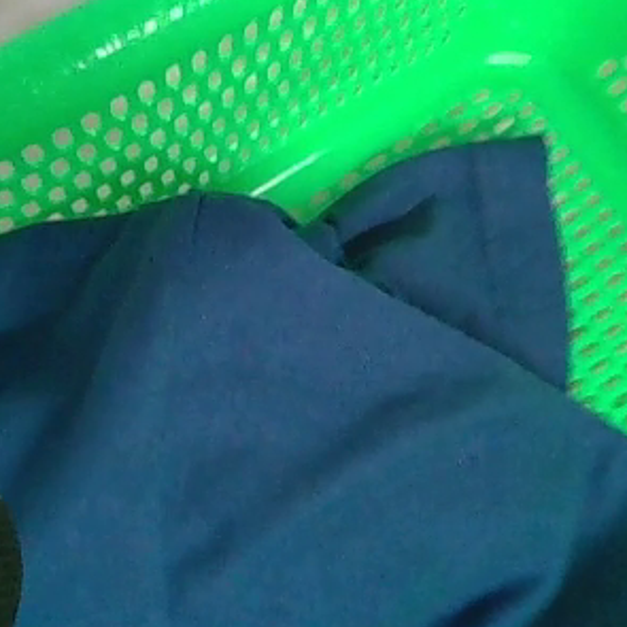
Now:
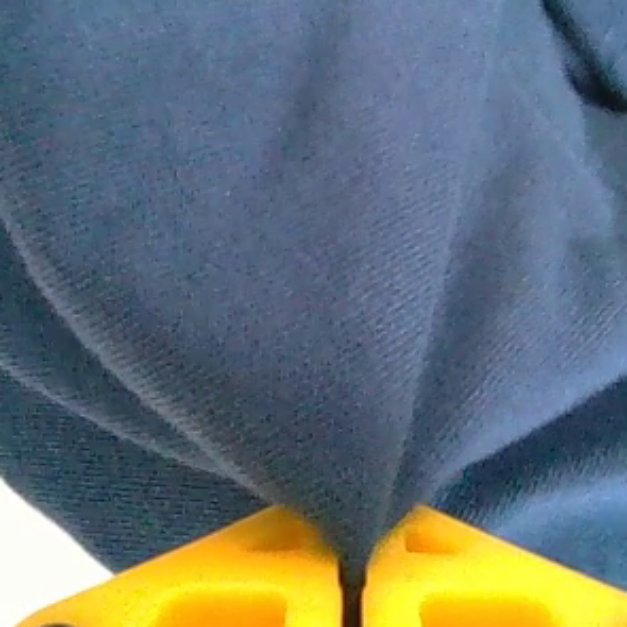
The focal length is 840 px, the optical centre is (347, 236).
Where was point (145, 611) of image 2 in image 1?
on the gripper
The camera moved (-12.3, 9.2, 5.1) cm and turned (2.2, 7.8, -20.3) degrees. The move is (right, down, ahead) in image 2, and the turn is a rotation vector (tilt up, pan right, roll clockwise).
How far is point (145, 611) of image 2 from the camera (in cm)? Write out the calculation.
Match in image 1: it moves with the camera, so can't triangulate
Depth by eye: about 6.7 cm
